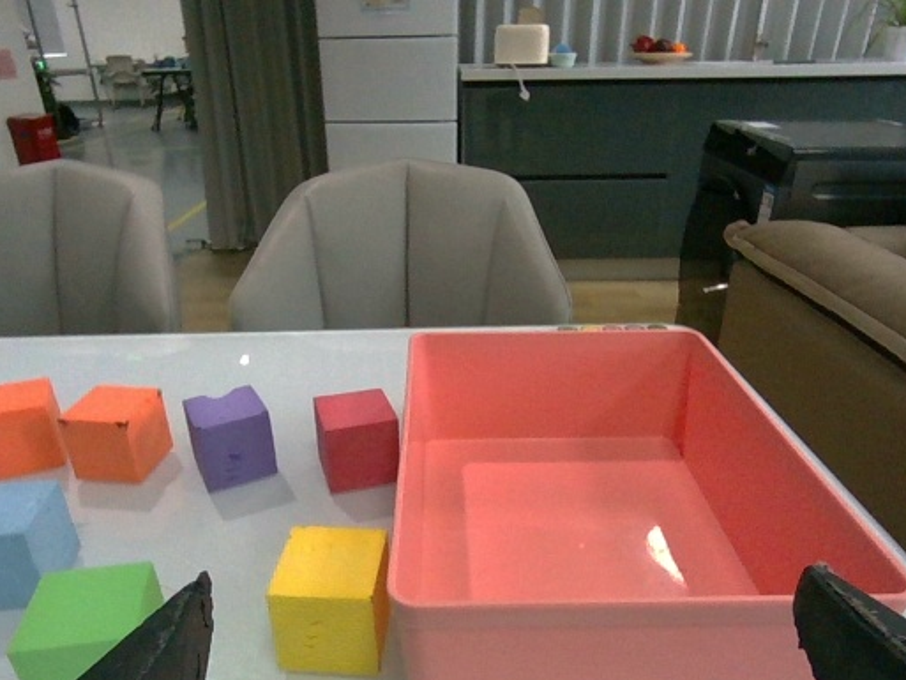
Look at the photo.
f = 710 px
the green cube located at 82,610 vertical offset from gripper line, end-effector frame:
8.0 inches down
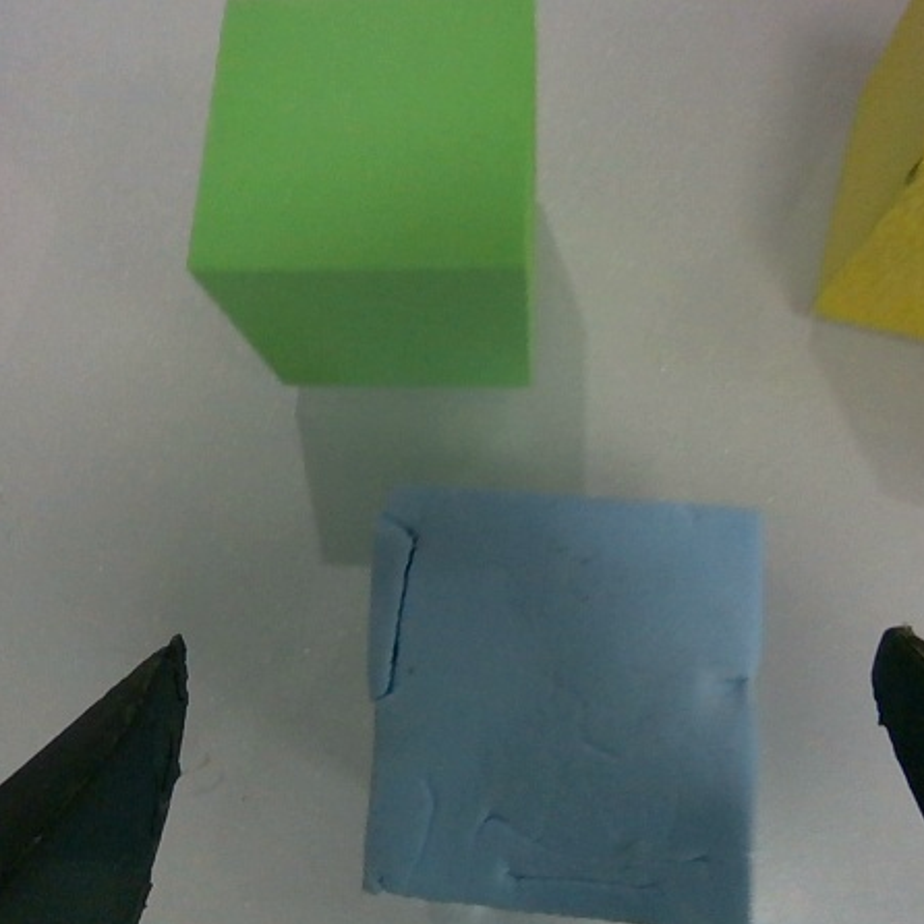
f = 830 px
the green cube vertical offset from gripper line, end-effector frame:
1.3 inches up
